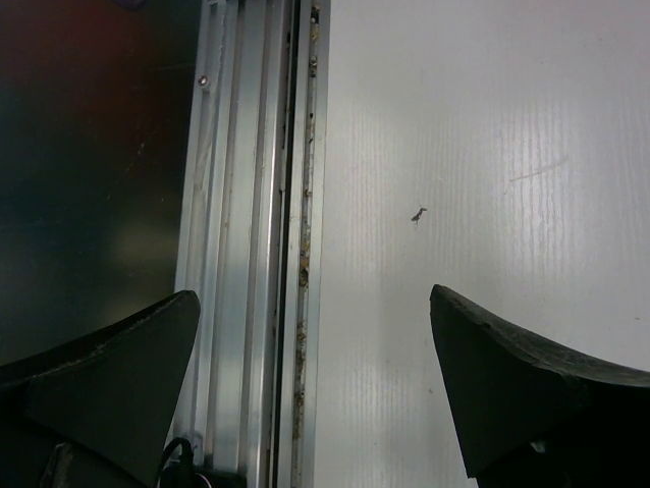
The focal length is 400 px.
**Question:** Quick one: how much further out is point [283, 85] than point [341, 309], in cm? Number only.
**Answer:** 6.2

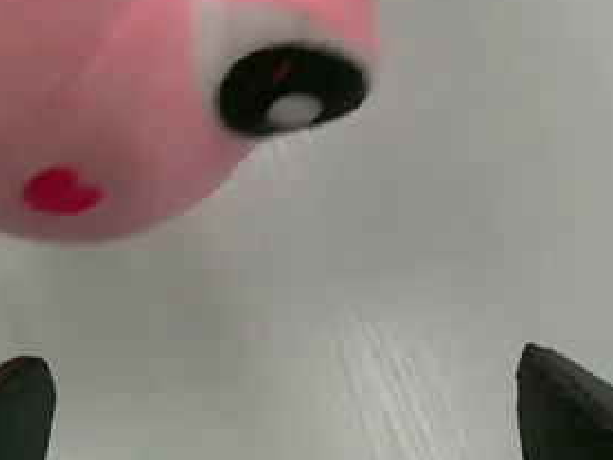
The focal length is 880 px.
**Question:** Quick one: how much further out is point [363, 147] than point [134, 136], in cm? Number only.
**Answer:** 24.8

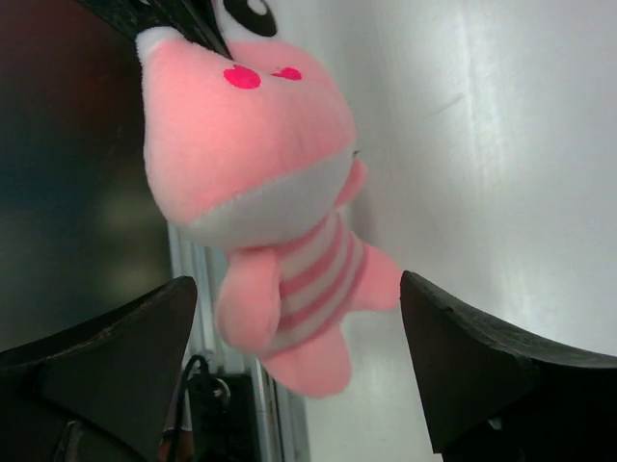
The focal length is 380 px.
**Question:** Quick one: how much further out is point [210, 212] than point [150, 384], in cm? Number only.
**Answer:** 3.5

